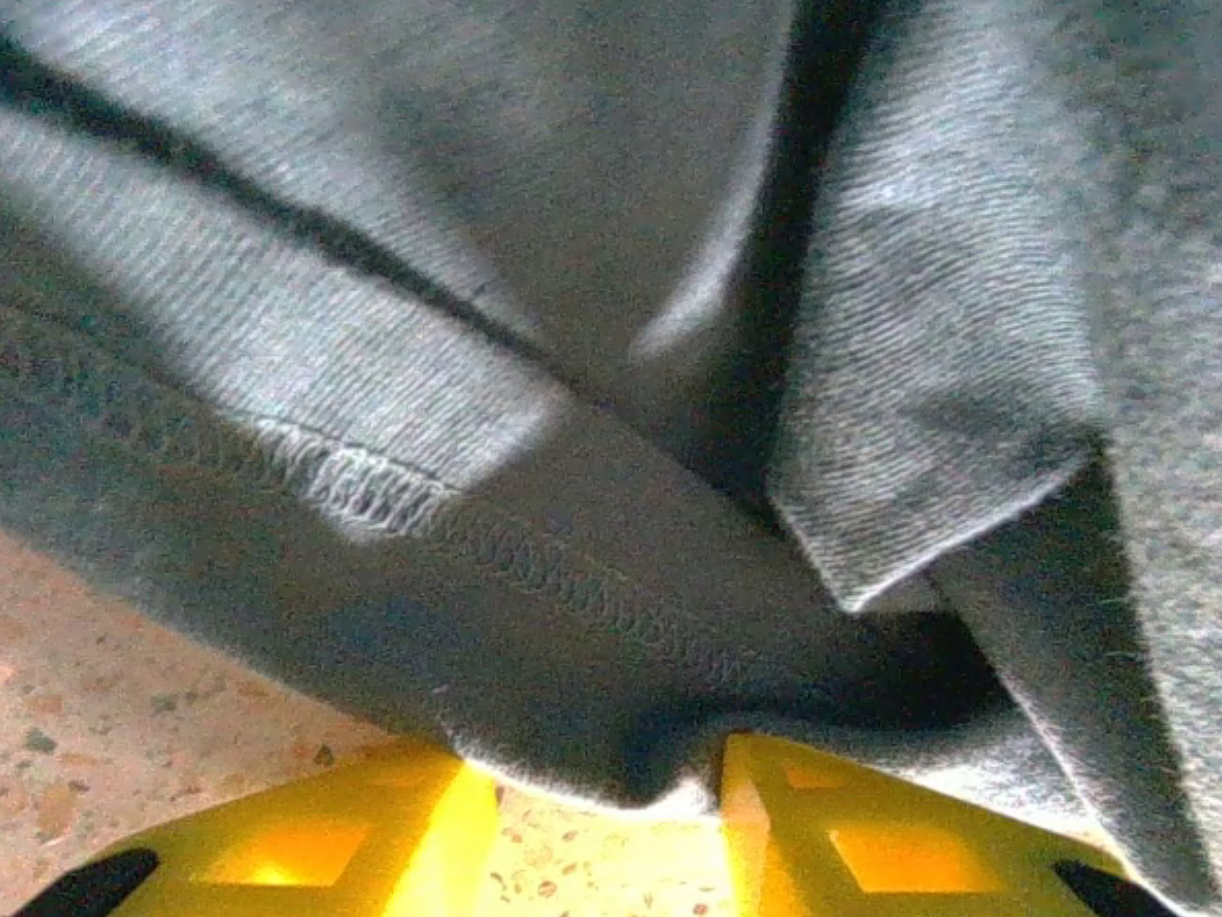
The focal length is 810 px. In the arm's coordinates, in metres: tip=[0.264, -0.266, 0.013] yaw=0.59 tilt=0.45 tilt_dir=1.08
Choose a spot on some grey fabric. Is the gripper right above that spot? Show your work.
Grey fabric: pixel (365, 314)
Spot straight below the gripper: (602, 773)
Gap right in the image ≈ -0.023 m
Gap up in the image ≈ 0.053 m
Image right, in the arm's axes = (cos(yaw), sin(yaw)) = (cos(0.59), sin(0.59)) = (0.831, 0.556)
Image up, in the arm's axes = (-sin(yaw), cos(yaw)) = (-0.556, 0.831)
Move = gap right × image right + gap up × image up = -0.023 × (0.831, 0.556) + 0.053 × (-0.556, 0.831) = (-0.049, 0.031) m
Goal = tip + move = (0.264, -0.266) + (-0.049, 0.031) = (0.215, -0.235) m
Distance to move = √((-0.049)² + 0.031²) = 0.058 m
Lined up (within 0.02 m)? 0.058 ≥ 0.02, so no
